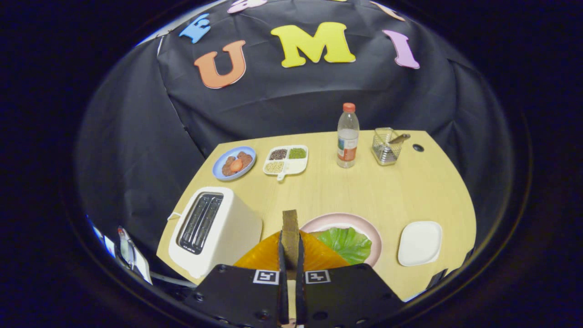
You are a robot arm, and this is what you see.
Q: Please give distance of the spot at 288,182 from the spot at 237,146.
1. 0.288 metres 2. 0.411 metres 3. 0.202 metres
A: 2
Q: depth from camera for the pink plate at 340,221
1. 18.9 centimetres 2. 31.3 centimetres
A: 2
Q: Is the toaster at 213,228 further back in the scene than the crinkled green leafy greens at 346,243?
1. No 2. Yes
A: 1
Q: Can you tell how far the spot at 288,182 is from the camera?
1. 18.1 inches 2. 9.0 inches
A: 1
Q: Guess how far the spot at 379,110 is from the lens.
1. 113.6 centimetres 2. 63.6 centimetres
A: 2
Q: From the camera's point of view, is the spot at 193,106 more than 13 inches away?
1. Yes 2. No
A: 1
